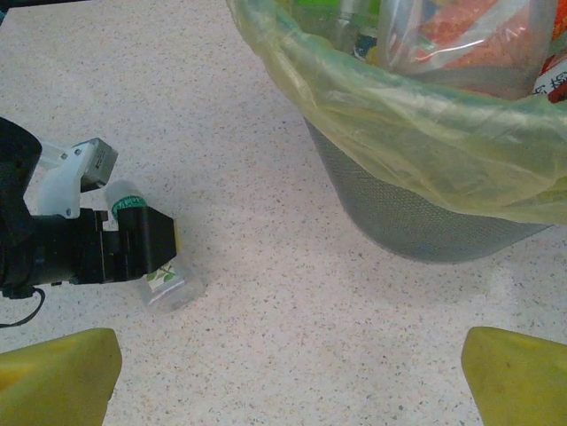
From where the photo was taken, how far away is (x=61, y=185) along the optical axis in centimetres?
29.2

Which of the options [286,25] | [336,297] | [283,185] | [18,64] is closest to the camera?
[286,25]

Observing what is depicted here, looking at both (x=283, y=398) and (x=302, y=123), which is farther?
(x=302, y=123)

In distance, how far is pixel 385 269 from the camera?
35.0cm

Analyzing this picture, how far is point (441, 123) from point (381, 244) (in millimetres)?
270

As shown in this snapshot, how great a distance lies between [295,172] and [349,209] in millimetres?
95

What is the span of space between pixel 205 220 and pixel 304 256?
0.424 ft

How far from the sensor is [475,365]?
0.288ft

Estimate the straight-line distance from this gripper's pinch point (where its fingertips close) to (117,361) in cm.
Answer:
4.7

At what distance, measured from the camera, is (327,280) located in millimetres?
360

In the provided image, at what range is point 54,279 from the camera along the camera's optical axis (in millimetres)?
273

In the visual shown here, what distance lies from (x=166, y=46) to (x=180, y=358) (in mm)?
452

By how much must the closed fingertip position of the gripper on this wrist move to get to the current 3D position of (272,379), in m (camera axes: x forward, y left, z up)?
(0.248, 0.014, -0.126)

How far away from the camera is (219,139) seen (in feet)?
1.48

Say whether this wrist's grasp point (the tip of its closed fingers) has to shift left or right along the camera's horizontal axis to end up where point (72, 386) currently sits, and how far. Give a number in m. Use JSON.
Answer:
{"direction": "left", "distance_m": 0.048}

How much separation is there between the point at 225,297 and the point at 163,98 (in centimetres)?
30.6

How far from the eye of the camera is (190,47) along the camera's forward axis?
51.9 centimetres

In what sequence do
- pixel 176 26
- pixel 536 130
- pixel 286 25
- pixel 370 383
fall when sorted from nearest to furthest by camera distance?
pixel 536 130 → pixel 286 25 → pixel 370 383 → pixel 176 26

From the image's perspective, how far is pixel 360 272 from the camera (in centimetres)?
35.5

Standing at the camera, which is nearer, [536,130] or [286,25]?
[536,130]

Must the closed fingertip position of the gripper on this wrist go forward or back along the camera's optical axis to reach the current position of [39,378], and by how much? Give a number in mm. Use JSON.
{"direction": "back", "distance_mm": 27}

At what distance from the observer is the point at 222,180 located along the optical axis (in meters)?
0.43

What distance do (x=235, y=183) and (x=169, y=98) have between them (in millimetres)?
181

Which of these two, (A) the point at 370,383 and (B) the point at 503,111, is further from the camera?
(A) the point at 370,383

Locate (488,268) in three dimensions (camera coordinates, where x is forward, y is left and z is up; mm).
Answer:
(329, -195, -50)

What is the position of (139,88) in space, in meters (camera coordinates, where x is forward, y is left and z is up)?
(0.517, 0.218, 0.192)

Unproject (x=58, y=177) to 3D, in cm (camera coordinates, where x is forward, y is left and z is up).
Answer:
(29.7, 19.5, 3.3)
